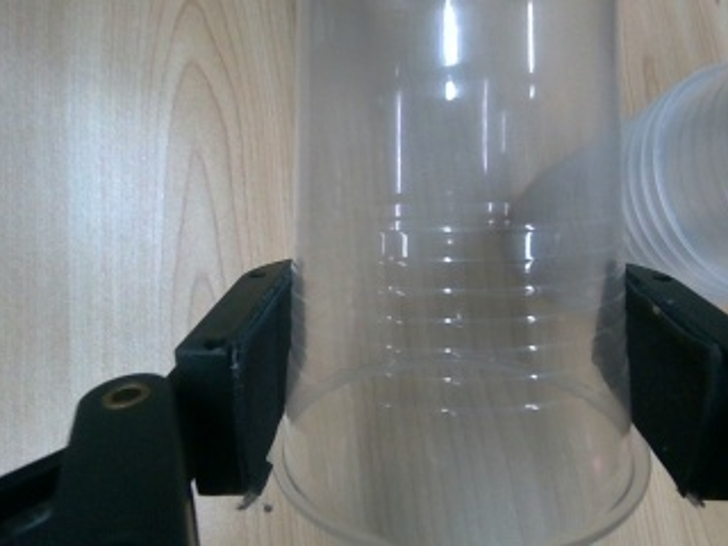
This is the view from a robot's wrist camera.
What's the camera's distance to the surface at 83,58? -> 202 millimetres
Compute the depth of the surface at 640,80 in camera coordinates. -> 244 millimetres
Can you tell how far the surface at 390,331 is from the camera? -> 80 millimetres
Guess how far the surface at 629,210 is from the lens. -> 138 millimetres
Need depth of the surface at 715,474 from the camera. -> 69 millimetres
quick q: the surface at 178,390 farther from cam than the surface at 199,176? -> no
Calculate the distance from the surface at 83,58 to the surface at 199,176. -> 64 millimetres
